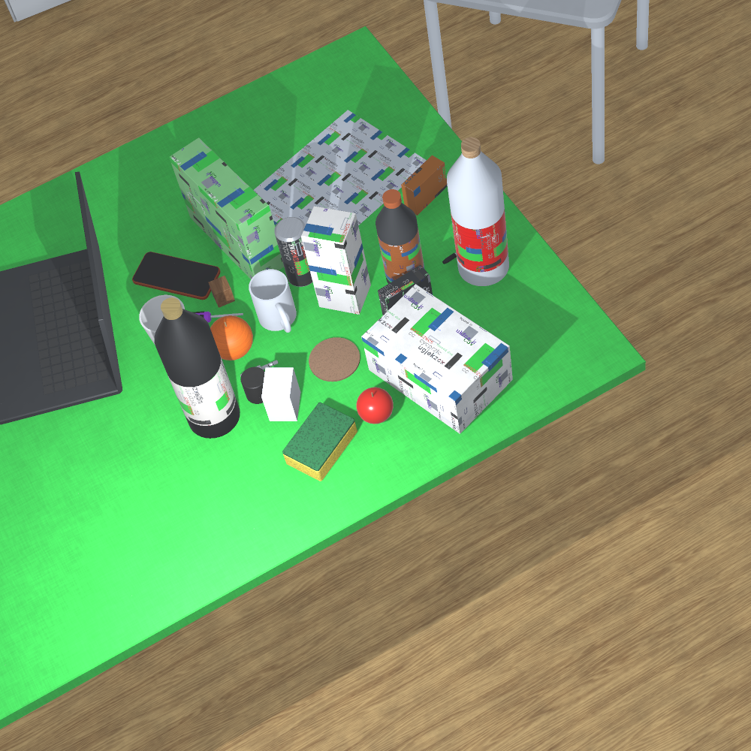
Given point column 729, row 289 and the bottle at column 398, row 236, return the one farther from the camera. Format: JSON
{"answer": "point column 729, row 289"}
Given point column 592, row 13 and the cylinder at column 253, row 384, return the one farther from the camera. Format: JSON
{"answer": "point column 592, row 13"}
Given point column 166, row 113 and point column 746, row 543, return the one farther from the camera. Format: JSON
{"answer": "point column 166, row 113"}
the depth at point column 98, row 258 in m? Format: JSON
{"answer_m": 2.70}
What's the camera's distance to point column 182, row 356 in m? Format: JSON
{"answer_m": 2.36}
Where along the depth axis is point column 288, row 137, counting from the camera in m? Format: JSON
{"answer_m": 2.90}
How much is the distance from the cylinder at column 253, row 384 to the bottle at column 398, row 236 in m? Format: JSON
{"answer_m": 0.34}
